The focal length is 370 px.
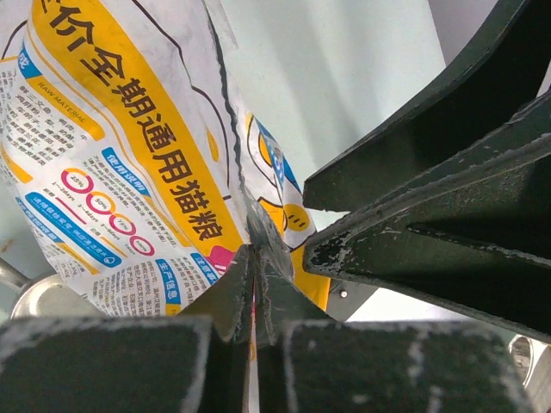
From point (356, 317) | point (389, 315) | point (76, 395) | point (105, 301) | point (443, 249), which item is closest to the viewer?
point (76, 395)

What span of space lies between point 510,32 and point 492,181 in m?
0.058

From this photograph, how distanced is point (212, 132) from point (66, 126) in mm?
85

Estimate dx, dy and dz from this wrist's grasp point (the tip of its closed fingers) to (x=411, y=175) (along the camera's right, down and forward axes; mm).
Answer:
(64, -32, 5)

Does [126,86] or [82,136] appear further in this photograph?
[82,136]

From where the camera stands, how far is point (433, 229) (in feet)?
0.377

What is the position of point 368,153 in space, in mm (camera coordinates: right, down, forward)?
(37, -21, 151)

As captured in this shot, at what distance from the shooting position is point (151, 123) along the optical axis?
0.522ft

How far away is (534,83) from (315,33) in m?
0.405

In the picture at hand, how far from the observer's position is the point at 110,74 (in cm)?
15.2

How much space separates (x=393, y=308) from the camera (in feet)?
1.996

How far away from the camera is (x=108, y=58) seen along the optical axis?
0.147 meters

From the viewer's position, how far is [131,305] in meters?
0.240

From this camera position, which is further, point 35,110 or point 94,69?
point 35,110

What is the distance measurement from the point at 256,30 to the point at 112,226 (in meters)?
0.318

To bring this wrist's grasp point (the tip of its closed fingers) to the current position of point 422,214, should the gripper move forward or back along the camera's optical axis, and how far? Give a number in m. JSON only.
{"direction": "back", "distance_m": 0.035}

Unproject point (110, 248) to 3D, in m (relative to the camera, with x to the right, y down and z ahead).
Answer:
(-0.110, 0.028, 0.240)

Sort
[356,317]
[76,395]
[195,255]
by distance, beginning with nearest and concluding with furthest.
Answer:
[76,395], [195,255], [356,317]

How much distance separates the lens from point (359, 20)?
0.533 meters

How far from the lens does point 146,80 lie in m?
0.149

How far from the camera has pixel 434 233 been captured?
11.4 centimetres

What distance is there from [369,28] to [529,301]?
0.519 m

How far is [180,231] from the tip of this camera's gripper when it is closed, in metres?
0.067

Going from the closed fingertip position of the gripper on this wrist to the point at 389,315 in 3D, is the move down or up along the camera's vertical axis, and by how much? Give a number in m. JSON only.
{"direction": "down", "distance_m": 0.156}

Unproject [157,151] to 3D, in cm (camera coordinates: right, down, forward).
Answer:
(-5.4, -2.5, 16.7)

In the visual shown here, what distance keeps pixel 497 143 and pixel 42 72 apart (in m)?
0.177

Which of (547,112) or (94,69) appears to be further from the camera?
(94,69)
